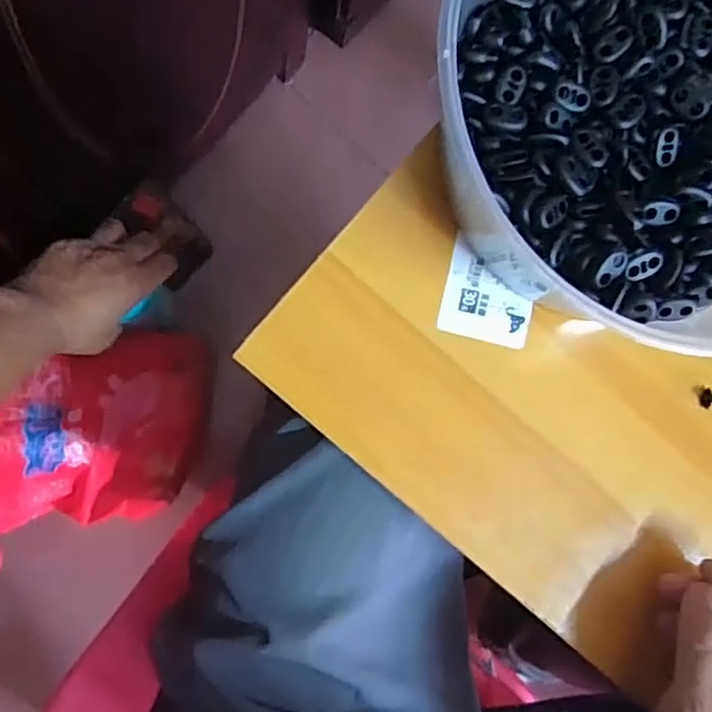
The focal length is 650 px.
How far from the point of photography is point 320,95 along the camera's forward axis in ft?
2.726

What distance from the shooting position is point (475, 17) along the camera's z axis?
31.1 cm

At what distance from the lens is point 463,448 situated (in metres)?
0.351

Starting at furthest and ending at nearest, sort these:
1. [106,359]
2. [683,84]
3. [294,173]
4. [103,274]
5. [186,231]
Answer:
1. [294,173]
2. [186,231]
3. [106,359]
4. [103,274]
5. [683,84]

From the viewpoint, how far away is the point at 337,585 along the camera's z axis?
1.208 feet

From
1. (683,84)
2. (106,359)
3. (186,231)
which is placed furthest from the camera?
(186,231)

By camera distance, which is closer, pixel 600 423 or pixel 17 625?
pixel 600 423

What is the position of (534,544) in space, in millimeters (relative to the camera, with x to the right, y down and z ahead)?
(96, 102, 351)

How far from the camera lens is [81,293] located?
0.499 metres

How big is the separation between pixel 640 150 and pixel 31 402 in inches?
21.82

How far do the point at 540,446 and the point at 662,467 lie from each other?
0.070 m

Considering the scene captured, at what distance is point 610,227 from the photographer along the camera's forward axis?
316mm

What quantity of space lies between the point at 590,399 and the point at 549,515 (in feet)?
0.222

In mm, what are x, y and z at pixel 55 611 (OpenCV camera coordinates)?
(-389, 331, 836)

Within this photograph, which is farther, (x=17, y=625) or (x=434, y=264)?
(x=17, y=625)

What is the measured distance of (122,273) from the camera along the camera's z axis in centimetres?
51.5

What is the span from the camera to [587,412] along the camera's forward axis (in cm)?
36.0

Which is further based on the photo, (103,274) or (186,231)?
(186,231)

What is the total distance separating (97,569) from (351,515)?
0.640 metres

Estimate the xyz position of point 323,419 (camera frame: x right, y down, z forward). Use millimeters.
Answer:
(-17, 33, 340)

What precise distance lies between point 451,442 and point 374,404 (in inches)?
1.83

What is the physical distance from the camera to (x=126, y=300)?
0.525 meters

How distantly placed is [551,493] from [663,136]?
0.634ft
